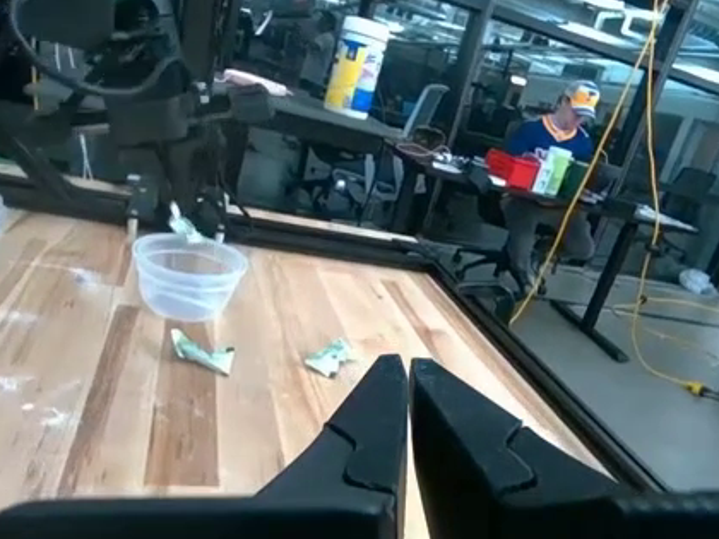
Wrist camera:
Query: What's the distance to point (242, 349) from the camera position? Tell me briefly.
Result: From where the picture was taken, point (242, 349) is about 47.7 cm away.
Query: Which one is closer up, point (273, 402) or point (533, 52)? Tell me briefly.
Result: Weighing point (273, 402) against point (533, 52) for camera distance, the nearer is point (273, 402).
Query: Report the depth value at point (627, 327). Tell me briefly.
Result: The distance from the camera to point (627, 327) is 329.1 cm.
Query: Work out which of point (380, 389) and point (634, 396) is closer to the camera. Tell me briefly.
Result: Between point (380, 389) and point (634, 396), the one more in the foreground is point (380, 389).
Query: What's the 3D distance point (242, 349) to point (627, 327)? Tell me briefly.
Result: The 3D distance between point (242, 349) and point (627, 327) comes to 329.8 cm.
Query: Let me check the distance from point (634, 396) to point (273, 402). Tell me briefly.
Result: The straight-line distance between point (634, 396) and point (273, 402) is 250.7 cm.
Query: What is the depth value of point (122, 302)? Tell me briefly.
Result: In camera coordinates, point (122, 302) has a depth of 50.3 cm.
